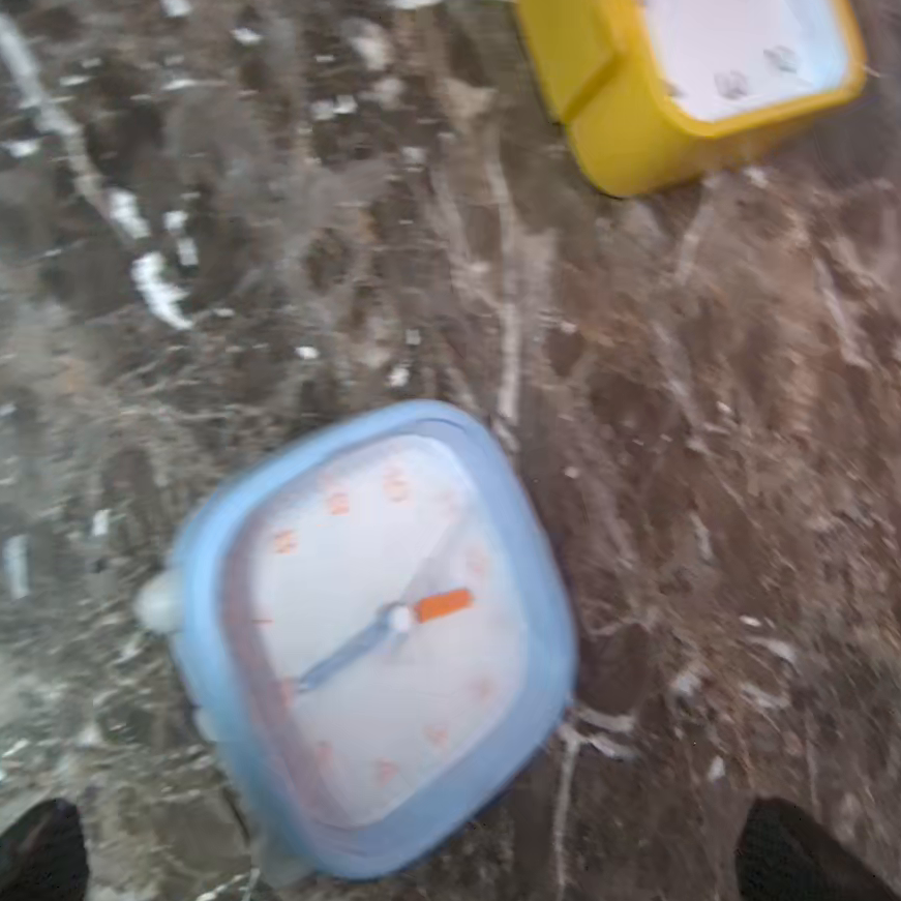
### How wide does the light blue cover measure? [centimetres] Answer in JSON.
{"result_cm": 9.2}

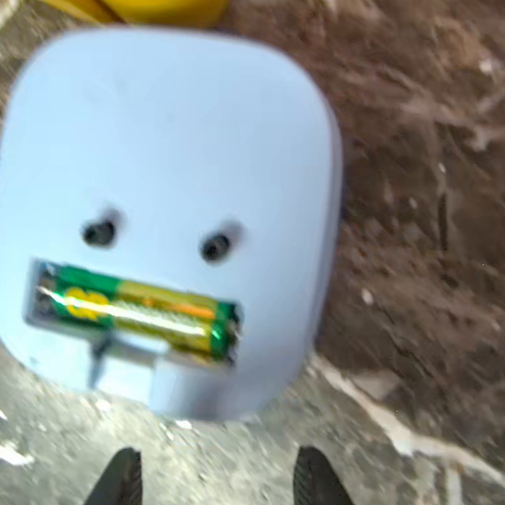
### How wide does the battery measure? [centimetres] Answer in JSON.
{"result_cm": 1.2}

